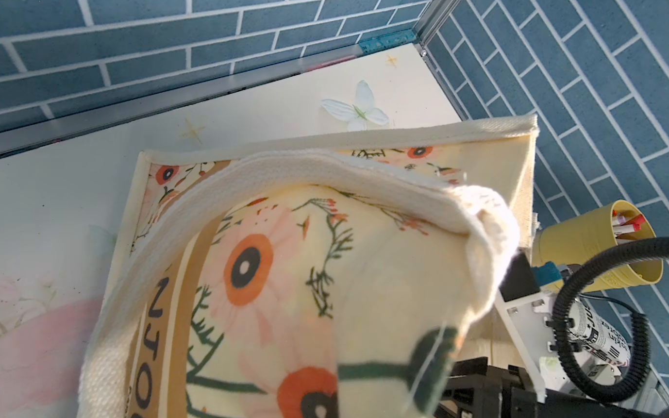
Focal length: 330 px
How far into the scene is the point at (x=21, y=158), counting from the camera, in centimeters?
around 33.7cm
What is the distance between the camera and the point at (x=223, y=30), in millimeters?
around 393mm
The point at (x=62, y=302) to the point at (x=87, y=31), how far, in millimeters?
around 233mm
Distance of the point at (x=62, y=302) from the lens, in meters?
around 0.312m
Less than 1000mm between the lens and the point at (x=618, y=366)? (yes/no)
yes
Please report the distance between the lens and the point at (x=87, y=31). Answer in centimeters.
around 31.2cm
